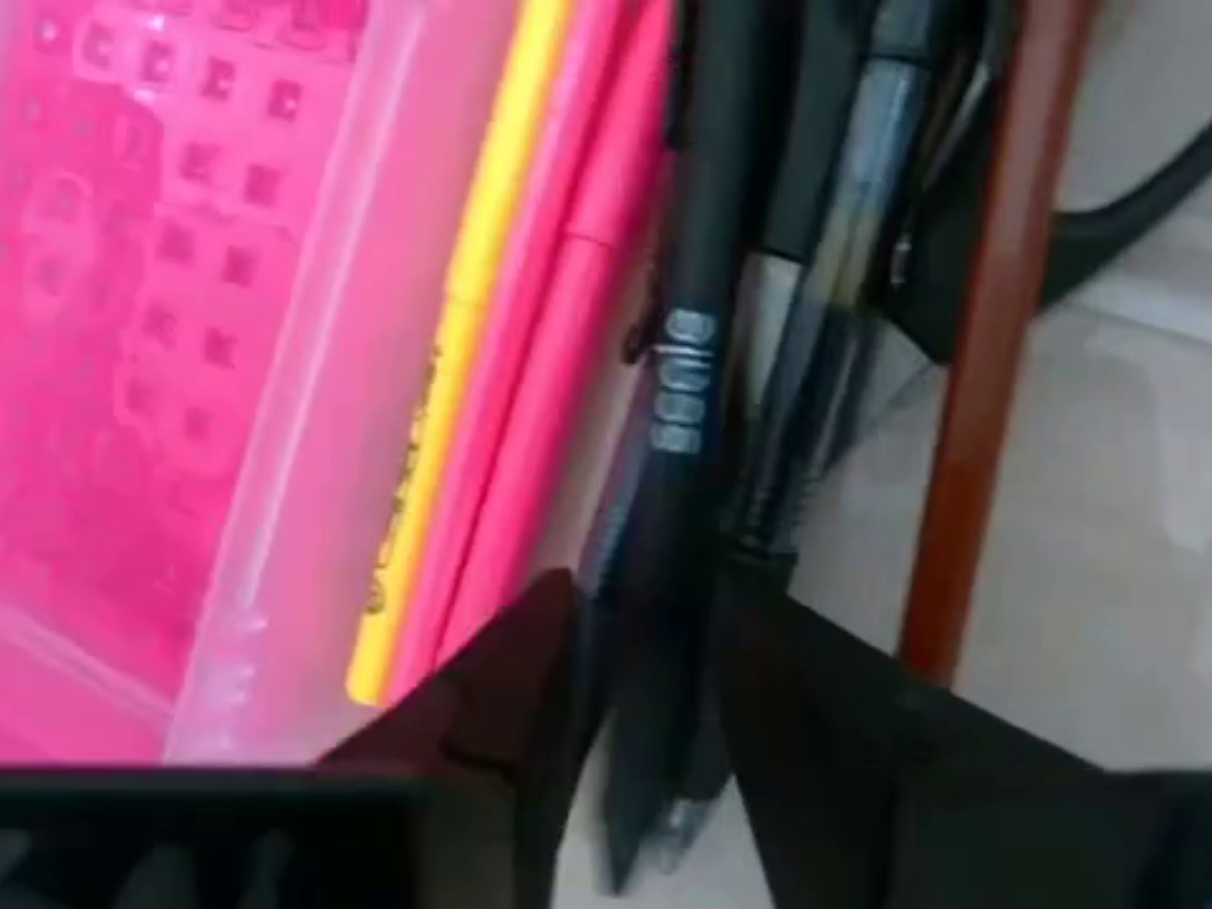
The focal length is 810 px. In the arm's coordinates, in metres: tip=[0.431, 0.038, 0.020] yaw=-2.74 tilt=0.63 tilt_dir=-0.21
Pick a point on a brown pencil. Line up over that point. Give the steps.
Brown pencil: at (1001, 304)
Spot straight below the gripper: (643, 596)
Offset right in the picture ~ 0.043 m
Offset up in the picture ~ 0.034 m
Picture right, in the arm's axes = (cos(yaw), sin(yaw)) = (cos(-2.74), sin(-2.74)) = (-0.920, -0.391)
Picture up, in the arm's axes = (-sin(yaw), cos(yaw)) = (0.391, -0.920)
Move = offset right * picture right + offset up * picture up = 0.043 * (-0.920, -0.391) + 0.034 * (0.391, -0.920) = (-0.026, -0.048) m
Target = tip + move = (0.431, 0.038) + (-0.026, -0.048) = (0.405, -0.010) m
Length of the move = sqrt((-0.026)**2 + (-0.048)**2) = 0.055 m
Lined up already (within 0.02 m)? 0.055 >= 0.02, so no
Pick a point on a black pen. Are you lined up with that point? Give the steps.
Black pen: at (680, 380)
Spot straight below the gripper: (643, 596)
Offset right in the picture ~ 0.009 m
Offset up in the picture ~ 0.028 m
Picture right, in the arm's axes = (cos(yaw), sin(yaw)) = (cos(-2.74), sin(-2.74)) = (-0.920, -0.391)
Picture up, in the arm's axes = (-sin(yaw), cos(yaw)) = (0.391, -0.920)
Move = offset right * picture right + offset up * picture up = 0.009 * (-0.920, -0.391) + 0.028 * (0.391, -0.920) = (0.003, -0.029) m
Target = tip + move = (0.431, 0.038) + (0.003, -0.029) = (0.434, 0.009) m
Length of the move = sqrt(0.003**2 + (-0.029)**2) = 0.029 m
Lined up (within 0.02 m)? 0.029 >= 0.02, so no
